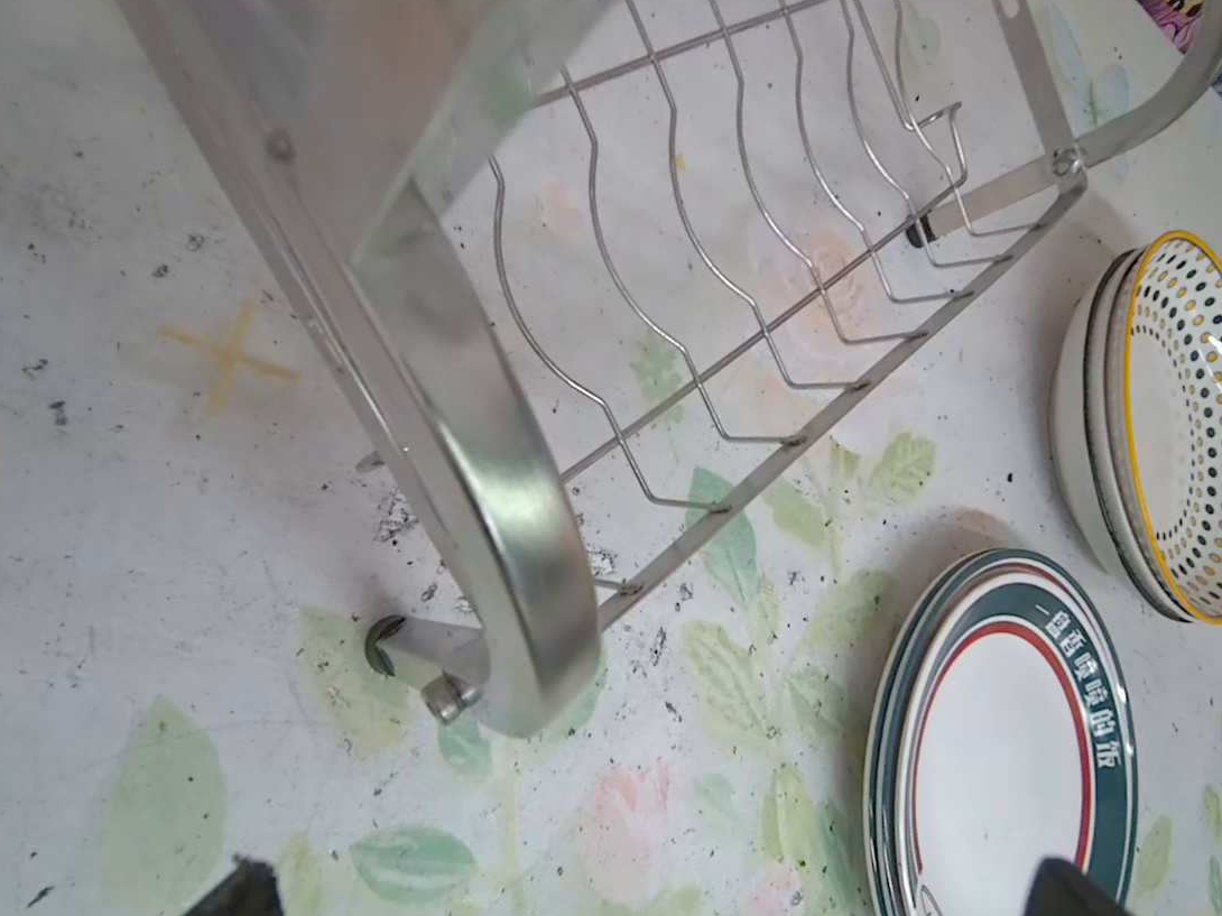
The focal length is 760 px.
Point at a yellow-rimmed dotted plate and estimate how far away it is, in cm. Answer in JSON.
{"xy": [1190, 389], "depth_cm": 48.0}
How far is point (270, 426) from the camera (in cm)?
20.4
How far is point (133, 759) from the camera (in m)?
0.18
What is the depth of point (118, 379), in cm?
18.5
